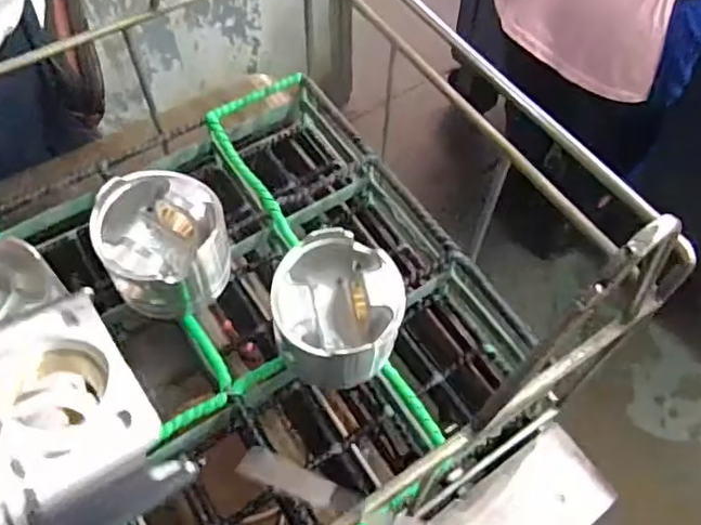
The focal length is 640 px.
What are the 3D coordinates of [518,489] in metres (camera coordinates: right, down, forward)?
(0.157, 0.210, 0.614)

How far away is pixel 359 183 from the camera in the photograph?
0.77 meters

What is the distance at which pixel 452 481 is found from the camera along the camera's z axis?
2.146 ft

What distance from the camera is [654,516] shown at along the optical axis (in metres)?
1.33

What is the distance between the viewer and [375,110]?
65.07 inches

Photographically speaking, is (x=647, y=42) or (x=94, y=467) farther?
(x=647, y=42)

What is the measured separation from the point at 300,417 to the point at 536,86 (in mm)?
860

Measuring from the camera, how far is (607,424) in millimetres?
1405

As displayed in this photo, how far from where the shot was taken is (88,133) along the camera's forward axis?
0.79 meters

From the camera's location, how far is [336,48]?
1.59 metres

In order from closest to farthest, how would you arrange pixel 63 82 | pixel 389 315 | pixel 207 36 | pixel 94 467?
pixel 94 467 < pixel 389 315 < pixel 63 82 < pixel 207 36

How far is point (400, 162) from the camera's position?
1.65m

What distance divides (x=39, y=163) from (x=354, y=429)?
478mm

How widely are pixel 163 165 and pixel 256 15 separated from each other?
29.48 inches

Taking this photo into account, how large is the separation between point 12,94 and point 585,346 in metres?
0.63

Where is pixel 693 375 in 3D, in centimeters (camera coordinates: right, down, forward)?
(74.4, 24.0, 139.2)

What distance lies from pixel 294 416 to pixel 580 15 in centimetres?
64.2

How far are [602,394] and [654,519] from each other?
0.25 meters

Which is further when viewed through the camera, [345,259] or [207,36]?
[207,36]

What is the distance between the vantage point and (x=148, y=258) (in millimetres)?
564

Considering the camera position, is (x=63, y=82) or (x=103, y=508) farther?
(x=63, y=82)

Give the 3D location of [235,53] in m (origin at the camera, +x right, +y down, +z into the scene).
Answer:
(-0.257, -0.472, 1.419)

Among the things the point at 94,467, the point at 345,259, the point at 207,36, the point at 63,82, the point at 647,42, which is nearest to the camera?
the point at 94,467
